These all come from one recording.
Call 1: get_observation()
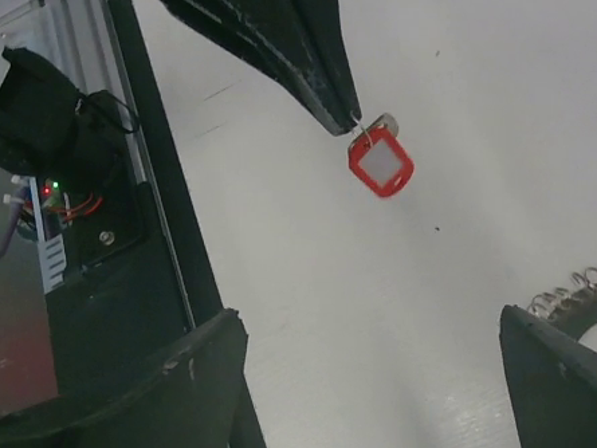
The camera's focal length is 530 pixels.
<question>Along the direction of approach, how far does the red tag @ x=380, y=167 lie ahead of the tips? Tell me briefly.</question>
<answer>Approx. 0.076 metres.</answer>
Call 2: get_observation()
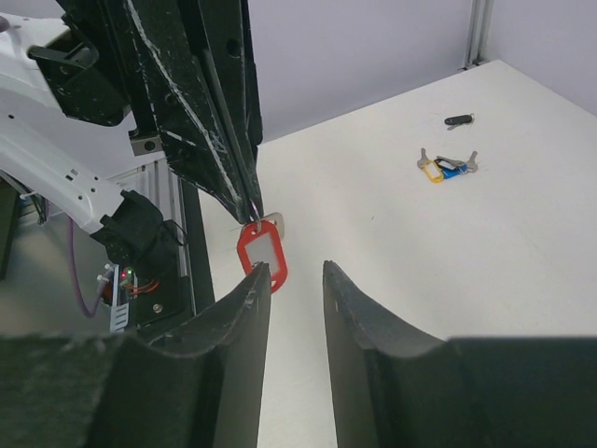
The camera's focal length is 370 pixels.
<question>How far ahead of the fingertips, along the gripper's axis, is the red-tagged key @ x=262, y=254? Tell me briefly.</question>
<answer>0.014 metres ahead.</answer>
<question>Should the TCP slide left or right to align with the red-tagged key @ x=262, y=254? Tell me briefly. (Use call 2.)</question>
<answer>Hmm, left.</answer>
